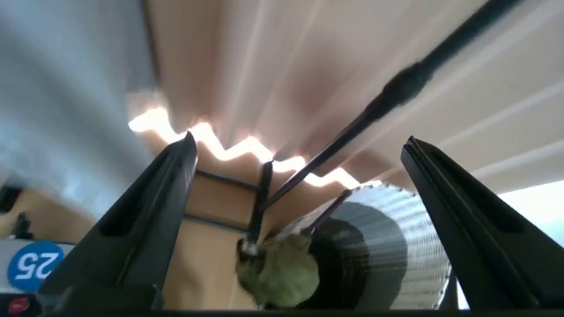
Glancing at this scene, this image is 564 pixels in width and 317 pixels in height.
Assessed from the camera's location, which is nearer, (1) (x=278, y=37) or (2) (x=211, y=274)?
(1) (x=278, y=37)

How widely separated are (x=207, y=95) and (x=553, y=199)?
3.797 feet

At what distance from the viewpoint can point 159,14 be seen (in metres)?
0.586

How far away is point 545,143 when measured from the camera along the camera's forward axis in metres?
0.760

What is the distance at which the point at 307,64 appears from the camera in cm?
71.7

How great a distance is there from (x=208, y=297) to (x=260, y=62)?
740 mm

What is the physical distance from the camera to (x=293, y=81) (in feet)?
2.555

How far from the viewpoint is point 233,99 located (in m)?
0.879

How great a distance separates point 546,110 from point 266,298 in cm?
77.8

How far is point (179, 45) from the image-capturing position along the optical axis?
663 mm

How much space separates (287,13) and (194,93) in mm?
413

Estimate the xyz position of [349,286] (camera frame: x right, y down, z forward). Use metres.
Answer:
(0.247, 0.452, 1.002)

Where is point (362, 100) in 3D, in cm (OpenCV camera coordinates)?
(23.5, -16.4, 80.6)

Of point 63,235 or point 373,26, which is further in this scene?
point 63,235

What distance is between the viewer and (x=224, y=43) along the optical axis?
25.69 inches

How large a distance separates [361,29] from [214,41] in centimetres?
32.4

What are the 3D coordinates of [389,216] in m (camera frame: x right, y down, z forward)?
(0.329, 0.173, 0.854)

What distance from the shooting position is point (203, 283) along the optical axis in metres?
0.922

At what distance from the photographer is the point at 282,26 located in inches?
23.84

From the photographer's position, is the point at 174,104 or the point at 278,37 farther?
the point at 174,104

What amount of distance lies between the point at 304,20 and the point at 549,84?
561mm
